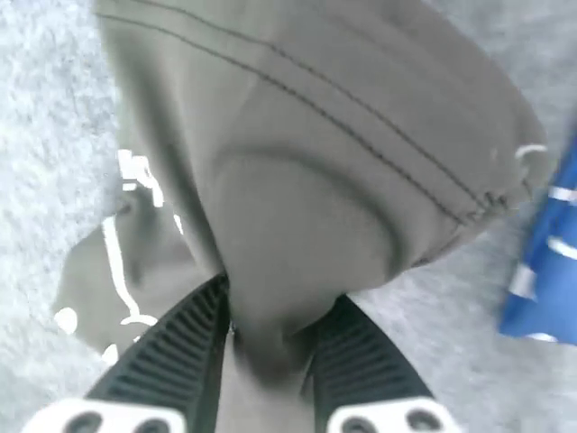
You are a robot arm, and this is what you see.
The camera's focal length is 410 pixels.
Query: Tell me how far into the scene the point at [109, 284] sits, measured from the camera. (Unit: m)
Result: approx. 0.188 m
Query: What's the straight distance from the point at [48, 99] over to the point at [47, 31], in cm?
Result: approx. 2.7 cm
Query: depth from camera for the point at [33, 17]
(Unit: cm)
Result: approx. 15.7 cm
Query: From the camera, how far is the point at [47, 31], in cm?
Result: approx. 15.9 cm
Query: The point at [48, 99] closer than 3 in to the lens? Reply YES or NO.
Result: NO
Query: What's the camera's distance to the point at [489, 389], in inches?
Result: approx. 8.5 in
